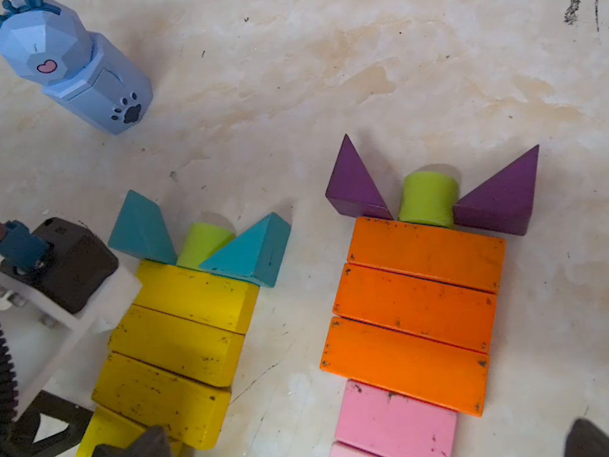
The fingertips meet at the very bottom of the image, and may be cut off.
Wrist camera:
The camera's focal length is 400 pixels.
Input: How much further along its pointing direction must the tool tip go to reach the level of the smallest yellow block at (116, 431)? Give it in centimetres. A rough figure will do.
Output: ~10 cm.
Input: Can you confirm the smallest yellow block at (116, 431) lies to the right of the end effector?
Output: No.
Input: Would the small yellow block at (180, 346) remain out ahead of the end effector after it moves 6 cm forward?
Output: Yes.
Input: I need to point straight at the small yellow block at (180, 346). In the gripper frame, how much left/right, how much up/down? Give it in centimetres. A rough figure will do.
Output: Left: 12 cm; down: 9 cm.
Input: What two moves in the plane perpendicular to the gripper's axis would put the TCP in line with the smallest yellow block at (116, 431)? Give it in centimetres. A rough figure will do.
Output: Left: 15 cm; down: 13 cm.
